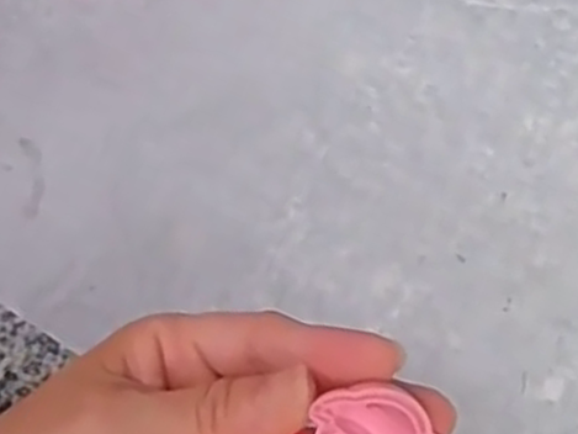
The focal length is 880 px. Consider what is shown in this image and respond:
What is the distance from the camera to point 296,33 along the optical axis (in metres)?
0.406

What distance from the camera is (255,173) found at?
40.2 centimetres

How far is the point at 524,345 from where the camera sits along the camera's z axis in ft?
1.260

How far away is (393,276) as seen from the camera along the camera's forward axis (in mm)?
395

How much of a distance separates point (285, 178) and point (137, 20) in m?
0.104

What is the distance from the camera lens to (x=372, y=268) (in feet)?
1.299

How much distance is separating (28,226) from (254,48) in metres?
0.128

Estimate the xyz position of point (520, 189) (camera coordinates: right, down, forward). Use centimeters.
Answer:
(10.6, -1.3, 39.4)

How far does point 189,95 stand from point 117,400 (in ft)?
0.659

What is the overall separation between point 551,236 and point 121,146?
198 millimetres

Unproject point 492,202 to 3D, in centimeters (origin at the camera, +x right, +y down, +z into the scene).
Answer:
(9.2, -0.7, 39.4)

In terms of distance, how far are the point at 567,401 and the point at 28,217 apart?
25.0 cm

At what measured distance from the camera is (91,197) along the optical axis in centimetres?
40.1

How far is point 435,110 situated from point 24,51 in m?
0.194

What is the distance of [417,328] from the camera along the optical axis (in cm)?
39.1

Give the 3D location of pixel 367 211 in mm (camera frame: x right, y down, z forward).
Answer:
(36, -3, 399)

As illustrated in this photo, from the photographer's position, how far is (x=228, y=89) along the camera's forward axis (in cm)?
40.5

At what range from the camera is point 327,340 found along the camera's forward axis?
233 millimetres
